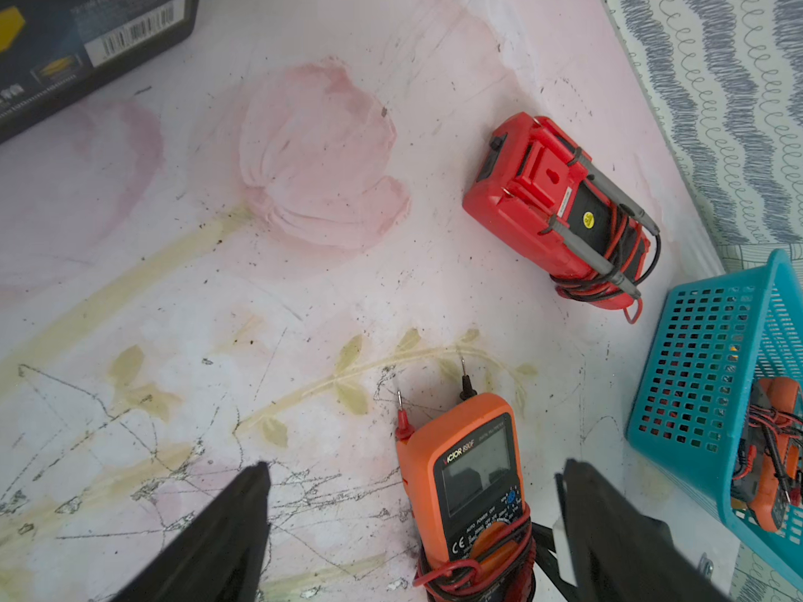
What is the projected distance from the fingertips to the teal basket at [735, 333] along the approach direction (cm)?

25.1cm

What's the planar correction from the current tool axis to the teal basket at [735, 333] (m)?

0.321m right, then 0.134m down

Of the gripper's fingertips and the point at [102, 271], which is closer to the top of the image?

the point at [102, 271]

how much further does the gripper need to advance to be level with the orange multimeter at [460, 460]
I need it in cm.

9.5cm

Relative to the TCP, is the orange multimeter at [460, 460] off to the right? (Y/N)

Y

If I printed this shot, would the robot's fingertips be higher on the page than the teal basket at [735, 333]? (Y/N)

N

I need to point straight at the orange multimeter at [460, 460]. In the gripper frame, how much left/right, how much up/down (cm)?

2.6cm right, then 11.2cm down

